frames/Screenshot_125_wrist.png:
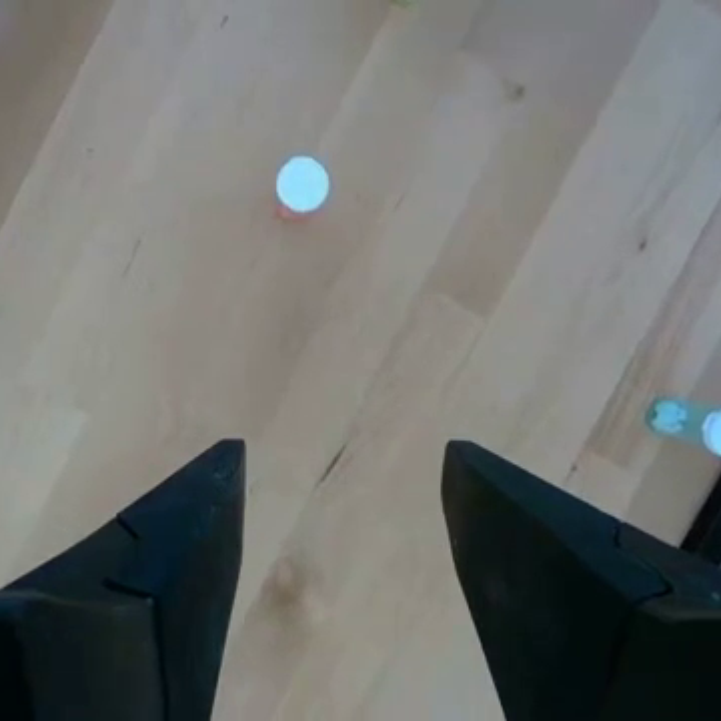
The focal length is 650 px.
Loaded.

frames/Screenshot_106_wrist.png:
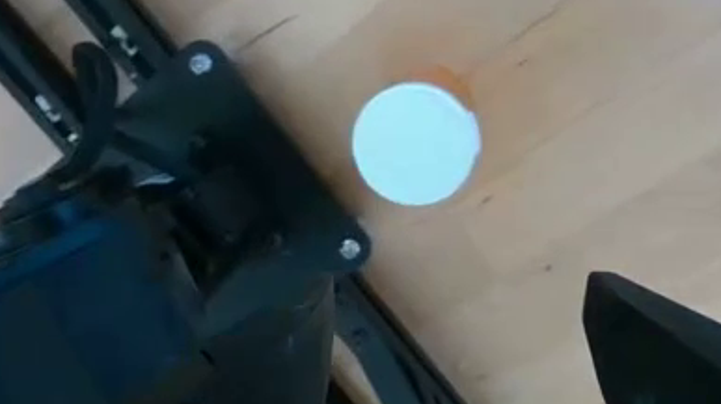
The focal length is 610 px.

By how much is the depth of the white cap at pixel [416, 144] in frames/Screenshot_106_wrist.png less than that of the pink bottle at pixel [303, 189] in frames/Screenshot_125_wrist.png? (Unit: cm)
10.7
